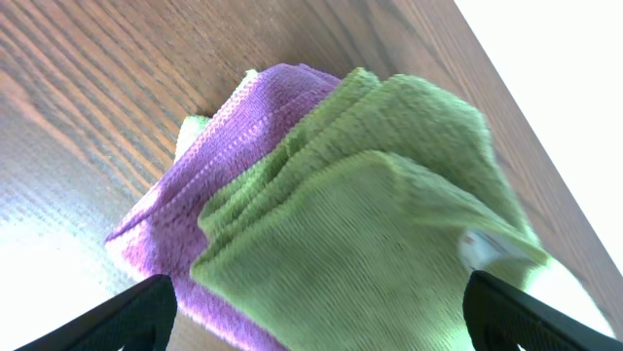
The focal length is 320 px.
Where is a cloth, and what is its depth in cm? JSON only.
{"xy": [329, 259], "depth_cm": 12.5}
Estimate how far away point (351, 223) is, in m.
0.120
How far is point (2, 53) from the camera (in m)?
0.173
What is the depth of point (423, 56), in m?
0.307
